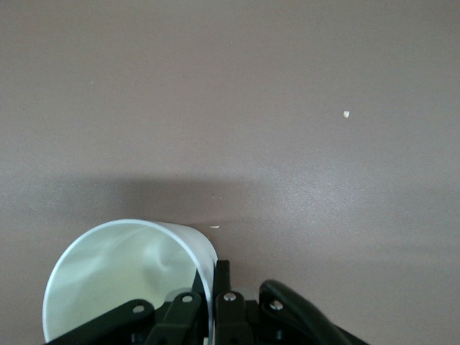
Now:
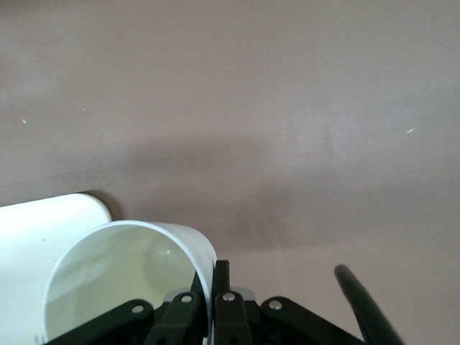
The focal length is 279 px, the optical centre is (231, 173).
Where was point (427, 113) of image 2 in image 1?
[237, 208]
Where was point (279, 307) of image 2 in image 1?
on the gripper
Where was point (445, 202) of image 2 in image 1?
hidden
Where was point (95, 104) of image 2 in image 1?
out of view
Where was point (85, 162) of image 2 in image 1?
out of view
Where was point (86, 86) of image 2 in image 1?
out of view
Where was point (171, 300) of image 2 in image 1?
on the gripper
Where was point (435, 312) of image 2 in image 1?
out of view
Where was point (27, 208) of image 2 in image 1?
out of view
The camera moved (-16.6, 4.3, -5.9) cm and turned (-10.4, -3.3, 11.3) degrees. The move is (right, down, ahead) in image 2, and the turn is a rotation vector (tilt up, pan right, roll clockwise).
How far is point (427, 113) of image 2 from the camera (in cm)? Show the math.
In image 1: (237, 208)
Lens distortion: small
Corrected for the turn = (237, 208) rotated by (10.4, 3.3, -11.3) degrees = (255, 154)
Parallax in x = 255 - 427 = -172 px
Pixels from centre = 255 - 231 = 24 px
Depth = (focal length * move right - pixels from centre * move ahead) / parallax = (279 * (-16.6) - 24 * (-5.9)) / (-172) = (-4631.4 - (-141.6)) / (-172) = -4489.8 / (-172) = 26.1 cm
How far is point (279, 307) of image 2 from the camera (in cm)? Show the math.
In image 1: it moves with the camera, so can't triangulate
Estimated depth ~ 10.7 cm
